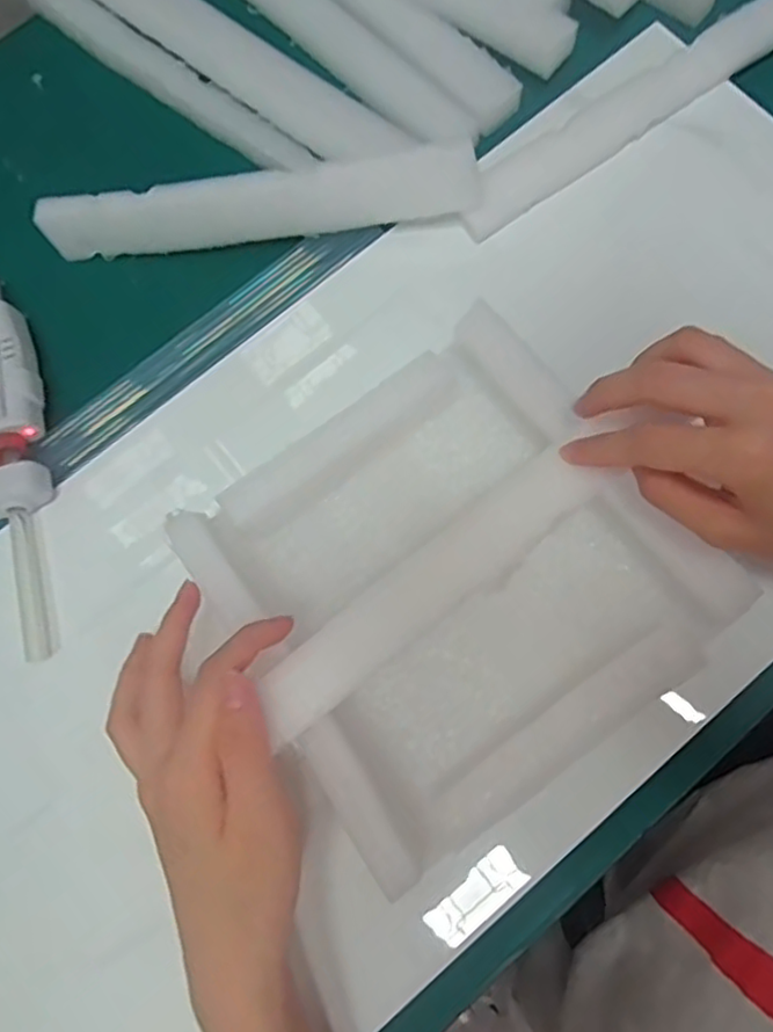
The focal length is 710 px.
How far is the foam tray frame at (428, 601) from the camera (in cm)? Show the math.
Endpoints: (351, 844), (732, 558)
Real span ≈ 20.8 cm
Span in pixels = √((732 − 351)² + (844 − 558)²) = 476 px
Distance = focal length × real span ÷ span in pixels = 710 × 20.8 ÷ 476 = 31.0 cm
